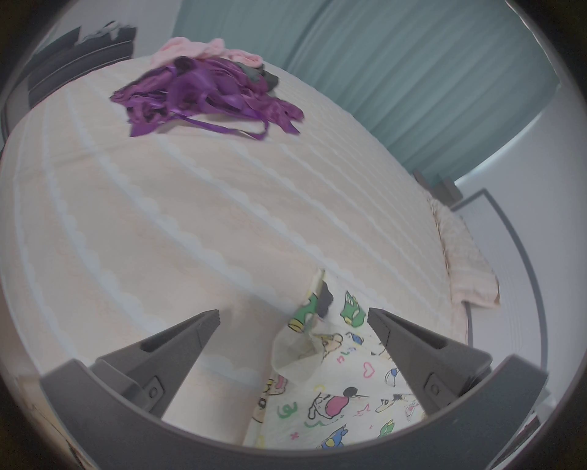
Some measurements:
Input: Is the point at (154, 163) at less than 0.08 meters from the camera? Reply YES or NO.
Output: NO
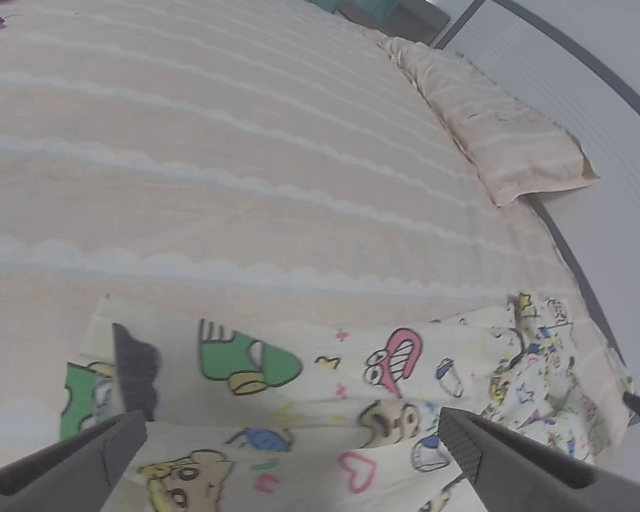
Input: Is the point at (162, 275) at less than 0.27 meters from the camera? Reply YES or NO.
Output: YES
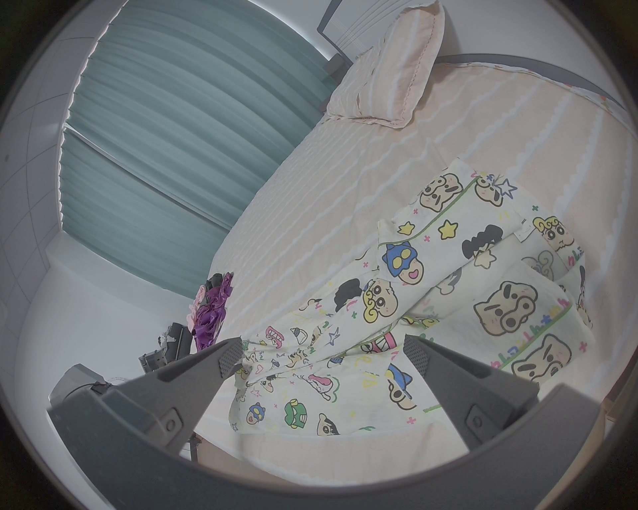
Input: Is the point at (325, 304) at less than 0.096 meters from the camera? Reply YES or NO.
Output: NO
